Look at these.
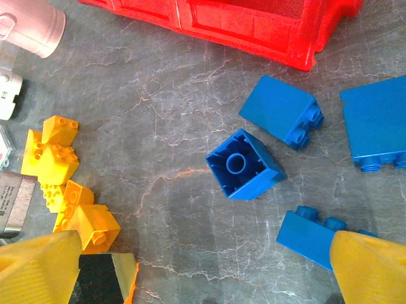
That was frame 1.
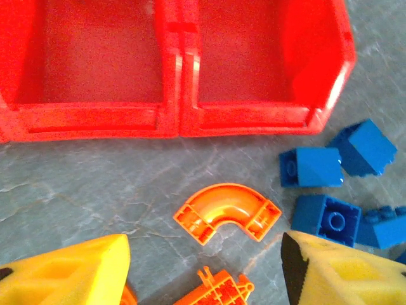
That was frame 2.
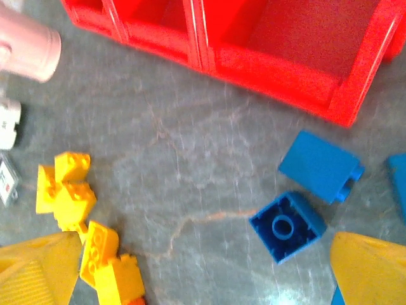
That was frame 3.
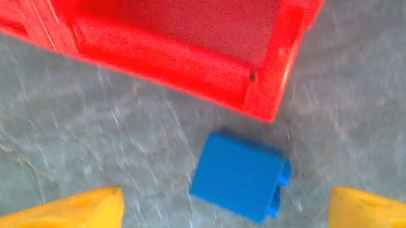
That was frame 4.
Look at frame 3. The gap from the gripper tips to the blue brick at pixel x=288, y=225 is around 3.4 in.
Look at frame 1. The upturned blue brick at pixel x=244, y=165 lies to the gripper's right.
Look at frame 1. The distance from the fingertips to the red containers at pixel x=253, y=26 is 5.6 in.
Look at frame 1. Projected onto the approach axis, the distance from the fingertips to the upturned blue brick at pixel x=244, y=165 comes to 2.5 in.
